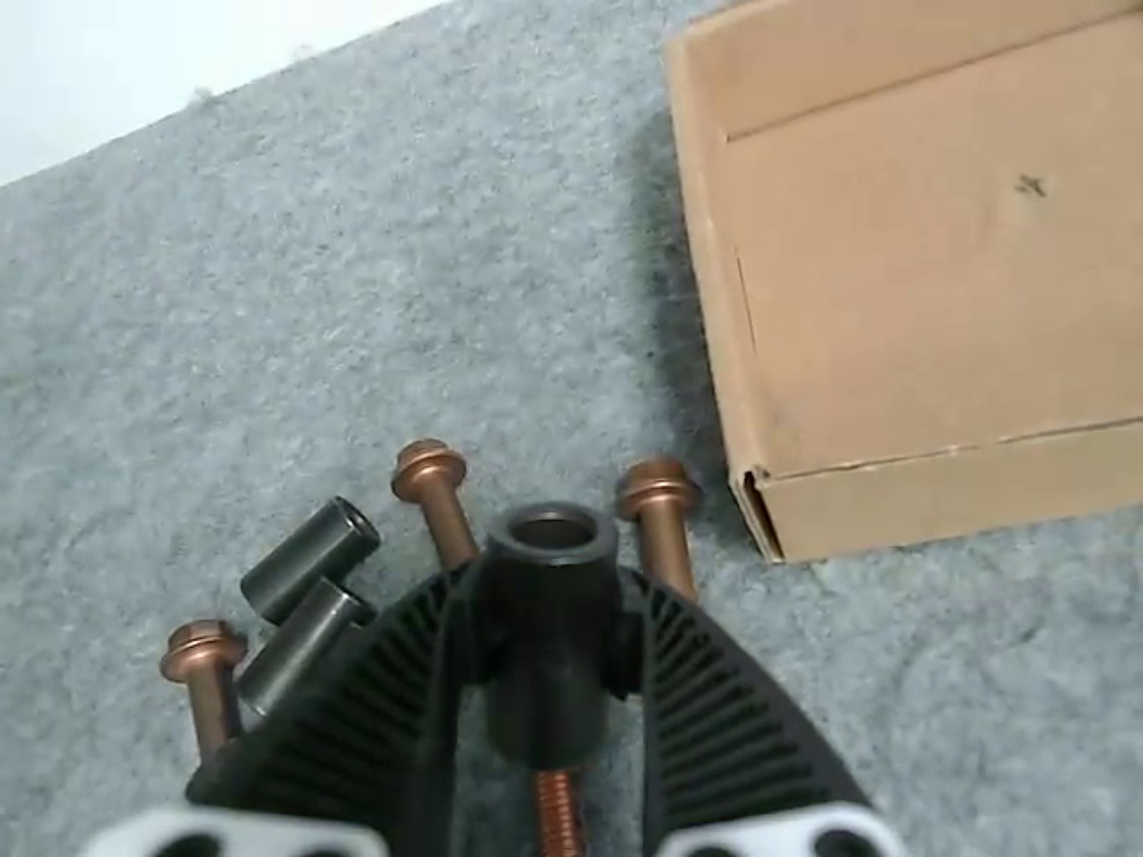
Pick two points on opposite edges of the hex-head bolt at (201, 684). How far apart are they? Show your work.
True size ~ 3.0 cm
Edges: (197, 739), (206, 620)
Apparent size = sqrt((206 - 197)**2 + (739 - 620)**2) = 119 px
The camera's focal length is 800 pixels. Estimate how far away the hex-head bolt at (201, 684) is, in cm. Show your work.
Distance from the camera = focal length * true size / apparent size = 800 * 3.0 / 119 = 20.2 cm
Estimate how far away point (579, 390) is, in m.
0.23
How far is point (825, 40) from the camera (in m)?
0.24
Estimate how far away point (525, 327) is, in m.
0.25
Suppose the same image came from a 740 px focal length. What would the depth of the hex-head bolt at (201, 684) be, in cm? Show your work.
Distance from the camera = focal length * true size / apparent size = 740 * 3.0 / 119 = 18.7 cm
